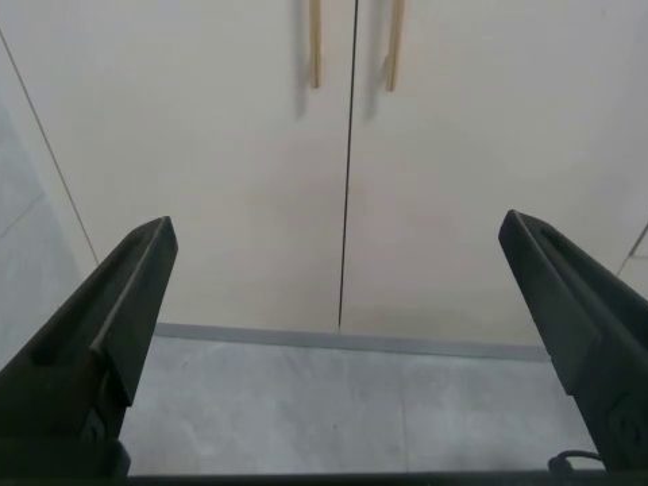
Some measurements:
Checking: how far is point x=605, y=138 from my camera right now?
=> 0.527 m.
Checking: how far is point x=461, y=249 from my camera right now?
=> 0.639 m.
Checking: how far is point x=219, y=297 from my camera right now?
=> 0.725 m.
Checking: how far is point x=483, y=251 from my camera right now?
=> 0.641 m.
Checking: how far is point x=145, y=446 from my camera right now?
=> 0.711 m.
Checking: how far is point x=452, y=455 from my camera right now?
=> 0.708 m.
